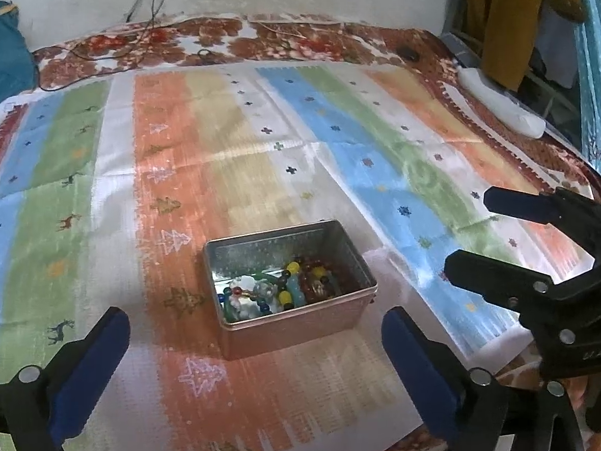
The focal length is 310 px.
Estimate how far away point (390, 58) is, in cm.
92.4
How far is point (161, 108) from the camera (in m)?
0.58
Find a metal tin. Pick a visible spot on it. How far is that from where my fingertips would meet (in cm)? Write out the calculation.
Where the fingertips would meet: at (254, 305), depth ≈ 13.1 cm
Metal tin: at (324, 240), depth ≈ 32.9 cm
Forward = object depth − fingertip depth = 32.9 − 13.1 = 19.8 cm
Right of the fingertips ≈ 7.5 cm
Down from the fingertips ≈ -1.7 cm
Distance = √(forward² + right² + down²) = √(19.8² + 7.5² + (-1.7)²) = 21.2 cm
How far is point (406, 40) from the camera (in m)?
0.98
